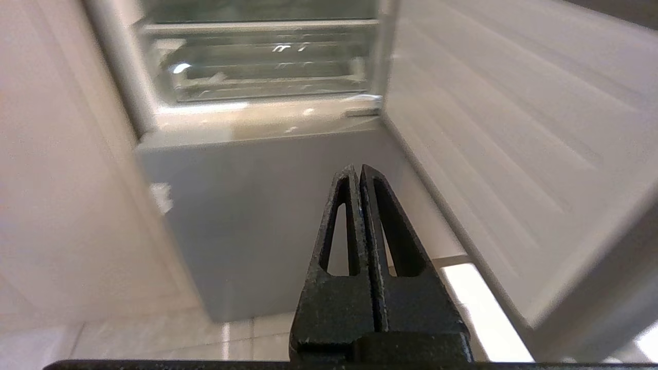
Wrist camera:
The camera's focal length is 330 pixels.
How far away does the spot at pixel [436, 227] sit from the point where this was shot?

1.180 m

